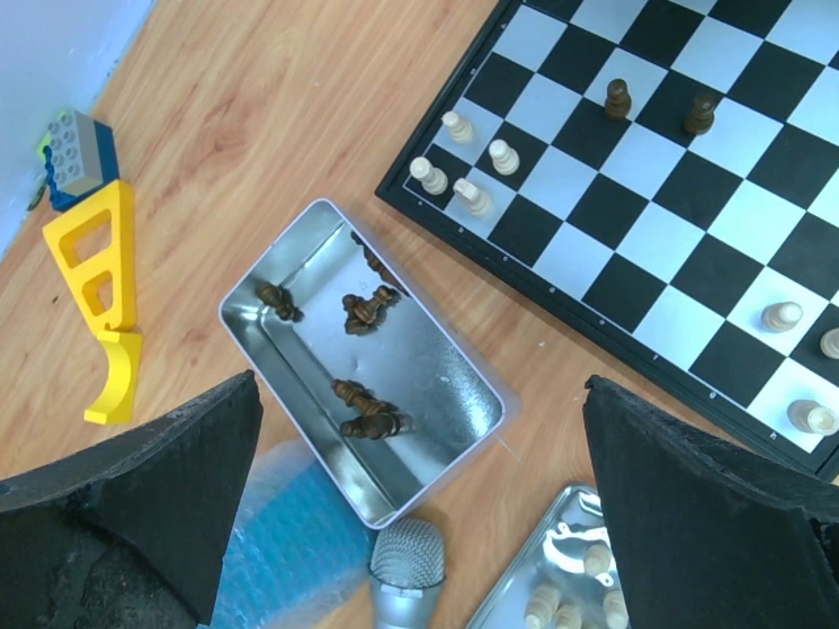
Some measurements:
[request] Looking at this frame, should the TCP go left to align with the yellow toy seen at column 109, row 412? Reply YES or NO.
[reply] YES
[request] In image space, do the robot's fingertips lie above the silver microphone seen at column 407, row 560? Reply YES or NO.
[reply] YES.
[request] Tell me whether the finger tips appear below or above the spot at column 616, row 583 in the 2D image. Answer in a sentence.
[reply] The finger tips appear above the spot at column 616, row 583 in the 2D image.
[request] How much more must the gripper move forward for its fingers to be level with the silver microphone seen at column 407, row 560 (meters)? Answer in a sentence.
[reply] The forward distance from the fingertips along the gripper's axis to the silver microphone seen at column 407, row 560 is 0.021 m.
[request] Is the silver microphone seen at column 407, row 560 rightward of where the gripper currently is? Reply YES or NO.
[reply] NO
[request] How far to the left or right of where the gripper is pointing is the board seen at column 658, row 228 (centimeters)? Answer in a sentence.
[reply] For the fingers to line up with the board seen at column 658, row 228, the hand should shift 13.5 cm to the right.
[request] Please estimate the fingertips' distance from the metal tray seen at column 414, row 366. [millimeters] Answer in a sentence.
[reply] The metal tray seen at column 414, row 366 lies roughly 242 mm from the fingertips.
